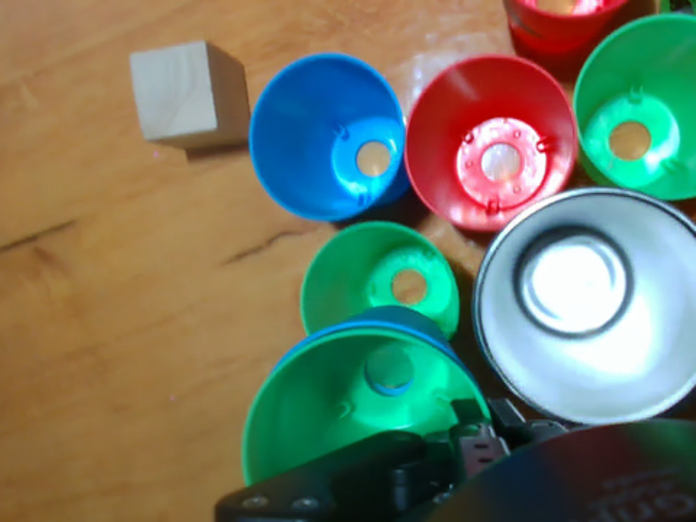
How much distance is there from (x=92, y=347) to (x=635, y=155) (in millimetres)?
365

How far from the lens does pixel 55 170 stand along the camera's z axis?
45.1 cm

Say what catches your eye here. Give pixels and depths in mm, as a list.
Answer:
- shiny steel cup (601, 302): 367 mm

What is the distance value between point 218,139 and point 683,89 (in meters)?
0.26

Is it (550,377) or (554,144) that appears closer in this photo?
(550,377)

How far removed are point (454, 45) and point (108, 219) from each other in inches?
9.86

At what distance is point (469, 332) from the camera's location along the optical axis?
1.277 feet

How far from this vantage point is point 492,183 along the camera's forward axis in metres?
0.38

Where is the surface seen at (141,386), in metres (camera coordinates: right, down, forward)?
(-0.138, 0.084, 0.444)

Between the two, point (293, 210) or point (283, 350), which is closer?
point (293, 210)

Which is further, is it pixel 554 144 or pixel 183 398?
pixel 183 398

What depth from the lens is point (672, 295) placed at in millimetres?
293

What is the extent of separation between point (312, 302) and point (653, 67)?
0.688ft

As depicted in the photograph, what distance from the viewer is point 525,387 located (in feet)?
0.88

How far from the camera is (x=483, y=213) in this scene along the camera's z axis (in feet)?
1.23

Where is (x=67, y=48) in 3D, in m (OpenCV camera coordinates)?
(-0.185, -0.140, 0.444)

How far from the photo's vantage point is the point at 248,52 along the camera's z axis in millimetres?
413

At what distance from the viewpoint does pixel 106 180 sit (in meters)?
0.44
